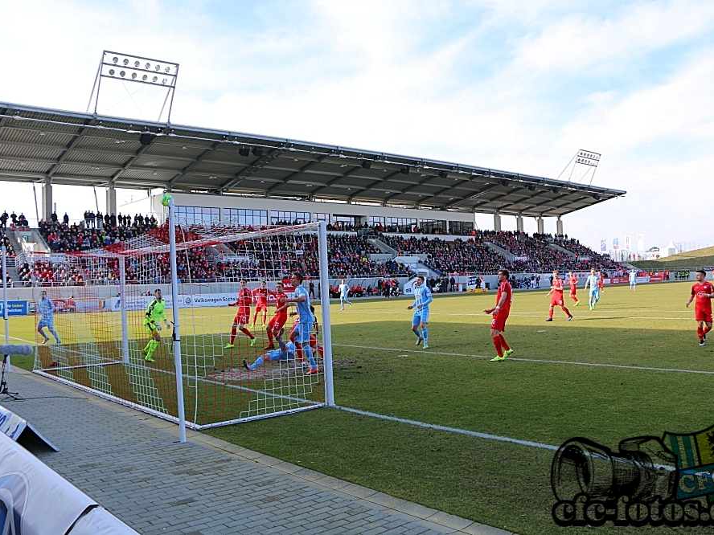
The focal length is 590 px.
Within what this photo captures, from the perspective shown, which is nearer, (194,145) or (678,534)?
(678,534)

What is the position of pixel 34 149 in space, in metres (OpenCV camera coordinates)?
(-20.06, -7.32, 36.99)

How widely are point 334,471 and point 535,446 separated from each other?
2090 mm

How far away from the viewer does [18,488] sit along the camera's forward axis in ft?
6.93

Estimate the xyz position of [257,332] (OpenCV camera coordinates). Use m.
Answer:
(-3.23, 2.10, 19.33)

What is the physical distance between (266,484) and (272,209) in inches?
1862

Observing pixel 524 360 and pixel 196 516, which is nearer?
pixel 196 516

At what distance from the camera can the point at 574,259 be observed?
69.1 metres

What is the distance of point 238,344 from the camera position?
17.5 meters

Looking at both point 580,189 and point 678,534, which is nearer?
point 678,534

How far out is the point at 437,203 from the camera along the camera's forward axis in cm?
6359

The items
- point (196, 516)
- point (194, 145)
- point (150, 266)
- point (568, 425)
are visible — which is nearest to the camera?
point (196, 516)

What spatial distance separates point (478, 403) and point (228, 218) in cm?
4283

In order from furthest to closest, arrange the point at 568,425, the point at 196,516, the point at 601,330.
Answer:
the point at 601,330, the point at 568,425, the point at 196,516

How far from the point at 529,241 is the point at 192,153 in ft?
138

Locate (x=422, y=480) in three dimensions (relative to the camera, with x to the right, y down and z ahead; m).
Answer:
(0.58, 1.89, 5.26)

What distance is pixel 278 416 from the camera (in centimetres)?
822

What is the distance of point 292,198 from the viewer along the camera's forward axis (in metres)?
55.2

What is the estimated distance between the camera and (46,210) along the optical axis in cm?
4222

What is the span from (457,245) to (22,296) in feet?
133

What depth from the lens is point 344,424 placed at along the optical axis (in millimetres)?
7493

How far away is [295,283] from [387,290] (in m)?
35.3

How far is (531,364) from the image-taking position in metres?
11.5
